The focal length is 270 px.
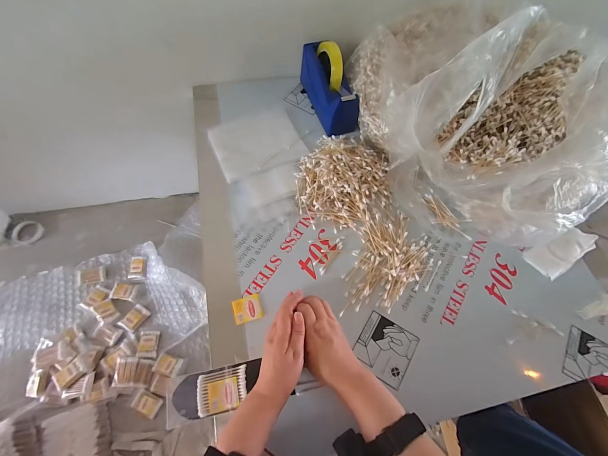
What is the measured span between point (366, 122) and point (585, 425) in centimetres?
71.5

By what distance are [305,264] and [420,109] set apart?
0.343 m

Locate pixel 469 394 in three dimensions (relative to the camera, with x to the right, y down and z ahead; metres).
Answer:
(0.287, 0.289, 0.466)

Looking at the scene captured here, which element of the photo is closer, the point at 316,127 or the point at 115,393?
the point at 316,127

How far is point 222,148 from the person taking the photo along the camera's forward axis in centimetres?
59.3

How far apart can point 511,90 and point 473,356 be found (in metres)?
0.530

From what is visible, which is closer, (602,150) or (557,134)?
(602,150)

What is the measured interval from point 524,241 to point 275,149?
0.545 meters

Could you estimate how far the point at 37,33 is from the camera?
2.538 ft

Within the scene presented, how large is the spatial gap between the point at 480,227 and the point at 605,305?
0.241 meters

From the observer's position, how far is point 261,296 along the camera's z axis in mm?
470

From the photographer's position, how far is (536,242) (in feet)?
1.713

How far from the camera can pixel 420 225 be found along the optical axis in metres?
0.540

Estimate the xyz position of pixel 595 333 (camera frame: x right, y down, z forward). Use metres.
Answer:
(0.513, 0.186, 0.473)

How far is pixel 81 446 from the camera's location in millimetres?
655

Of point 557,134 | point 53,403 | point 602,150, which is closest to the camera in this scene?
point 602,150

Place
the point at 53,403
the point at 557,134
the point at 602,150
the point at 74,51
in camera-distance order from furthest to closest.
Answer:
the point at 74,51
the point at 53,403
the point at 557,134
the point at 602,150

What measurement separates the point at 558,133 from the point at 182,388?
850 mm

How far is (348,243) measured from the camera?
1.706ft

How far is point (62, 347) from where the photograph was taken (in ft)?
2.488

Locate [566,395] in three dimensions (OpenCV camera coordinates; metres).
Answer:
(0.518, 0.331, 0.530)

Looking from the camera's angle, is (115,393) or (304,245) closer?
(304,245)

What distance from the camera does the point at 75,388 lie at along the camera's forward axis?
732mm
